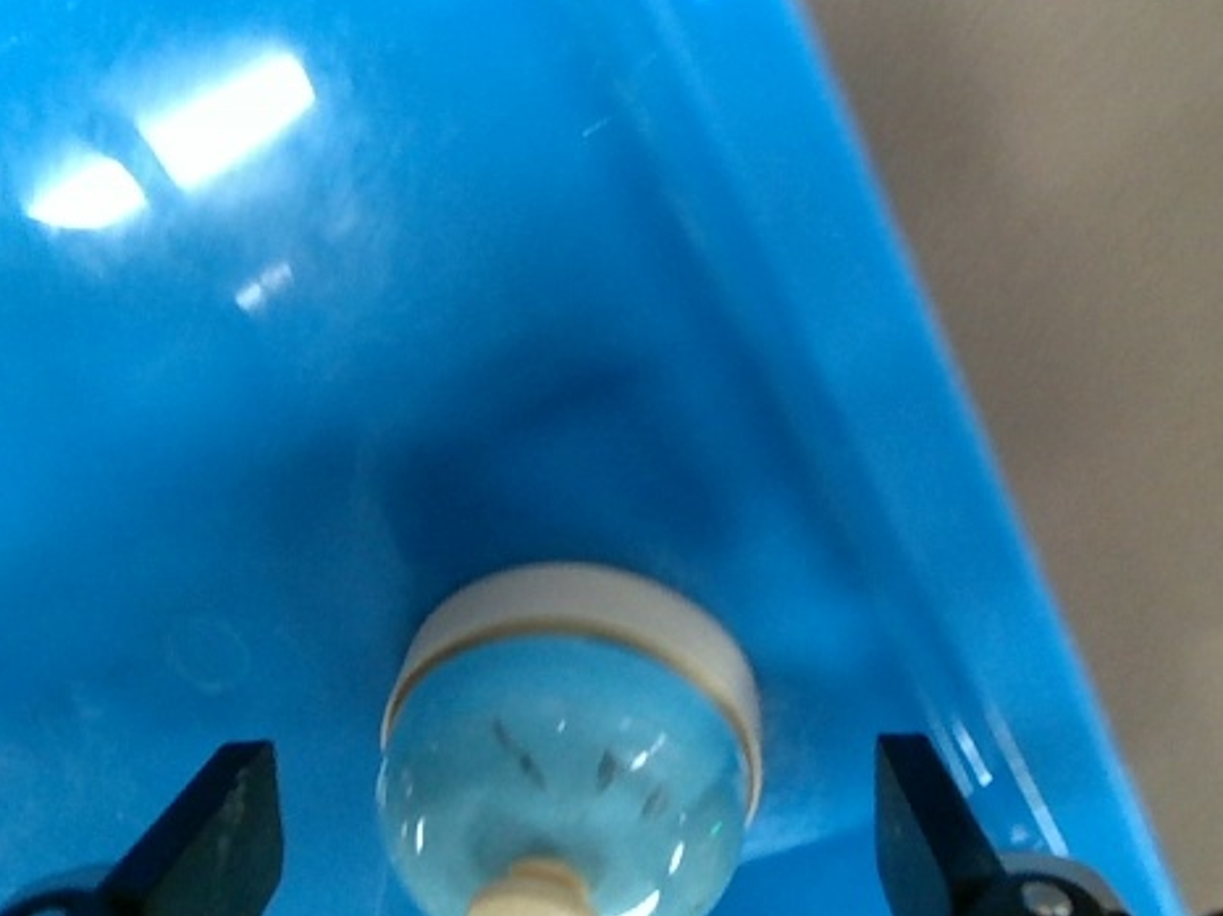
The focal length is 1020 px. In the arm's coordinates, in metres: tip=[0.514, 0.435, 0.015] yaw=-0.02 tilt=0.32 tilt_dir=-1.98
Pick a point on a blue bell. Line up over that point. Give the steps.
Blue bell: pixel (562, 765)
Going straight down, the gripper lands at: (576, 757)
Gap right in the image ≈ 0.002 m
Gap up in the image ≈ 0.012 m
Image right, in the arm's axes = (cos(yaw), sin(yaw)) = (cos(-0.02), sin(-0.02)) = (1.000, -0.020)
Image up, in the arm's axes = (-sin(yaw), cos(yaw)) = (0.020, 1.000)
Move = gap right × image right + gap up × image up = 0.002 × (1.000, -0.020) + 0.012 × (0.020, 1.000) = (0.002, 0.012) m
New position = tip + move = (0.514, 0.435) + (0.002, 0.012) = (0.516, 0.447) m
Length of the move = √(0.002² + 0.012²) = 0.012 m
Lined up to begin with (within 0.02 m)? 0.012 < 0.02, so yes
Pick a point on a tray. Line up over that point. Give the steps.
Tray: pixel (192, 413)
Going straight down, the gripper lands at: (576, 757)
Gap right in the image ≈ -0.063 m
Gap up in the image ≈ 0.052 m
Image right, in the arm's axes = (cos(yaw), sin(yaw)) = (cos(-0.02), sin(-0.02)) = (1.000, -0.020)
Image up, in the arm's axes = (-sin(yaw), cos(yaw)) = (0.020, 1.000)
Move = gap right × image right + gap up × image up = -0.063 × (1.000, -0.020) + 0.052 × (0.020, 1.000) = (-0.062, 0.053) m
New position = tip + move = (0.514, 0.435) + (-0.062, 0.053) = (0.452, 0.488) m
Length of the move = √((-0.062)² + 0.053²) = 0.082 m
Lined up to begin with (within 0.02 m)? 0.082 ≥ 0.02, so no
